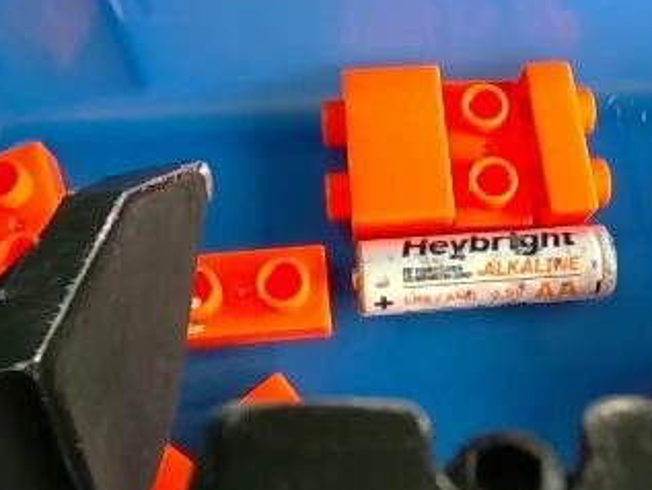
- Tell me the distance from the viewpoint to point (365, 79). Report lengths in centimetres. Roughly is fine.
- Approximately 15 centimetres.
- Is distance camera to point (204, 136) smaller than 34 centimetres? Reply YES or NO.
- YES.
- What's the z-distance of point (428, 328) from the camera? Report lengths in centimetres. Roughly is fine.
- Approximately 16 centimetres.
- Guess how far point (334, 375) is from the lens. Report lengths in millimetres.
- Approximately 154 millimetres.
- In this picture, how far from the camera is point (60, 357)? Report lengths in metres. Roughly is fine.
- Approximately 0.06 metres.
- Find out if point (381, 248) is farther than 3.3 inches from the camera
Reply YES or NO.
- YES.
